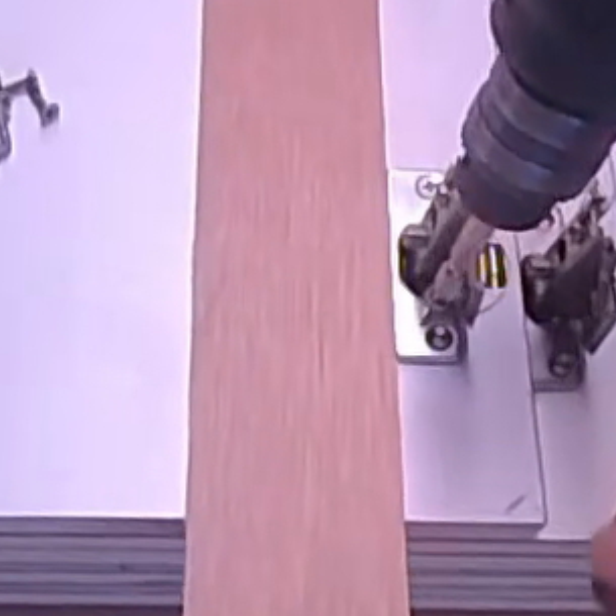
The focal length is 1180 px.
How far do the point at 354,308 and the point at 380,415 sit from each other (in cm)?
3.4

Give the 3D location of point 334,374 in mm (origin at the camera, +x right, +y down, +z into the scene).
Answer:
(8, 19, 342)

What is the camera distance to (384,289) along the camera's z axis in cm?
35.5

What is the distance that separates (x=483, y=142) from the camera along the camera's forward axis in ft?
0.85

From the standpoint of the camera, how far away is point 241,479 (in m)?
0.33

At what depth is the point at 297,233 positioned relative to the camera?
14.15 inches

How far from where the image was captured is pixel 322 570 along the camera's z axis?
319 mm

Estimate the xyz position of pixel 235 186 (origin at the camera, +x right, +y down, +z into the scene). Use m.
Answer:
(-0.022, -0.038, 0.361)

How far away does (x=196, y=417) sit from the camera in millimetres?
333

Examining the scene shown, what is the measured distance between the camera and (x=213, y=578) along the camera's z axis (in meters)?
0.32

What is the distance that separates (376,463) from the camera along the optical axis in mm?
333

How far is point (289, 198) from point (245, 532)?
0.10 m

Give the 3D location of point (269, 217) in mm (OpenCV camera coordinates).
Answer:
(-12, -28, 360)

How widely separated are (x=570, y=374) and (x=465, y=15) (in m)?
0.14

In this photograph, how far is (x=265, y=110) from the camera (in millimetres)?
371

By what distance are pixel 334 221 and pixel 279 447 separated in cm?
7.4
